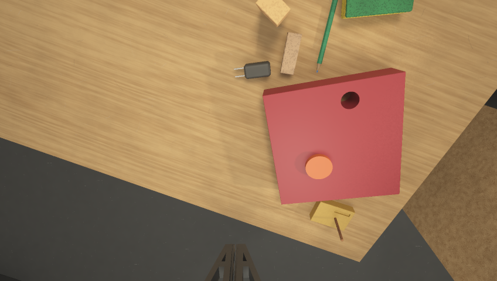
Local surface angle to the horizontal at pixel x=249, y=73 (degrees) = 2
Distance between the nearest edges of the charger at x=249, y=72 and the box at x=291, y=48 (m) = 0.016
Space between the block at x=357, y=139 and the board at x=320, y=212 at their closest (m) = 0.025
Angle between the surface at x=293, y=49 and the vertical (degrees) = 90
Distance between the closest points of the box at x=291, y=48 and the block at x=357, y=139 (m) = 0.020
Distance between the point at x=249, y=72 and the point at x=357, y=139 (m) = 0.209
